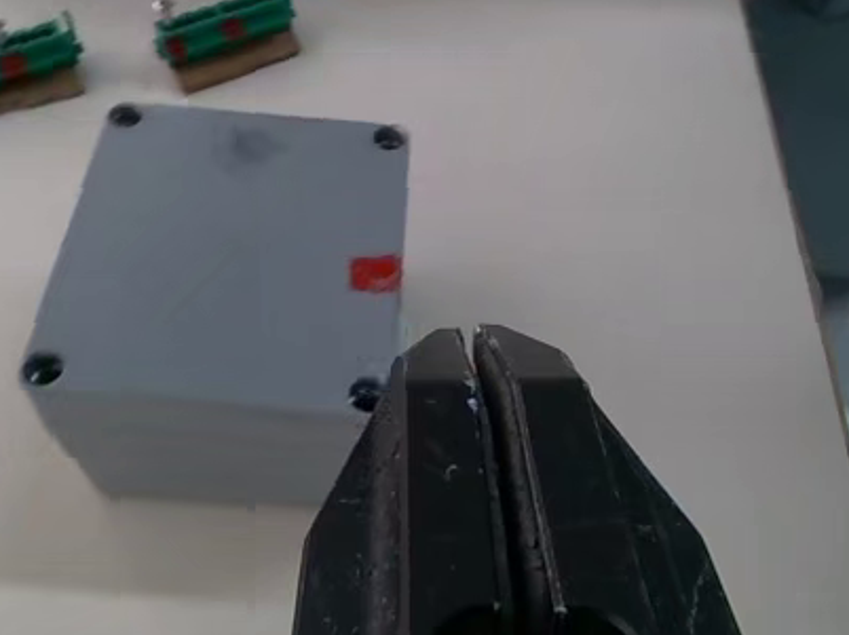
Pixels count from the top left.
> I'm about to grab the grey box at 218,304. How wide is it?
~70 millimetres
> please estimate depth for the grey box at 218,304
~165 millimetres
